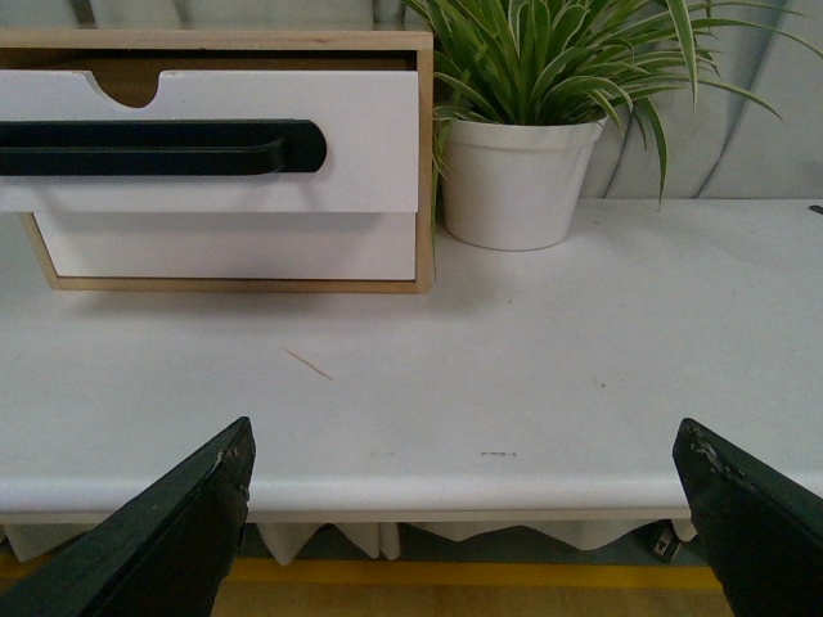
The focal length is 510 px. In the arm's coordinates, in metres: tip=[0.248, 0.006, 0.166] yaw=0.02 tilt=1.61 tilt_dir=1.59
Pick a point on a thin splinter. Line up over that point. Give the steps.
Thin splinter: at (306, 363)
Going straight down, the gripper lands: below the picture
Gap right in the picture ≈ -0.087 m
Gap up in the picture ≈ 0.236 m
Picture right, in the arm's axes = (cos(yaw), sin(yaw)) = (cos(0.02), sin(0.02)) = (1.000, 0.020)
Picture up, in the arm's axes = (-sin(yaw), cos(yaw)) = (-0.020, 1.000)
Move = gap right × picture right + gap up × picture up = -0.087 × (1.000, 0.020) + 0.236 × (-0.020, 1.000) = (-0.092, 0.234) m
Target = tip + move = (0.248, 0.006) + (-0.092, 0.234) = (0.156, 0.240) m
Length of the move = √((-0.092)² + 0.234²) = 0.251 m
Already lined up (within 0.02 m)? 0.251 ≥ 0.02, so no
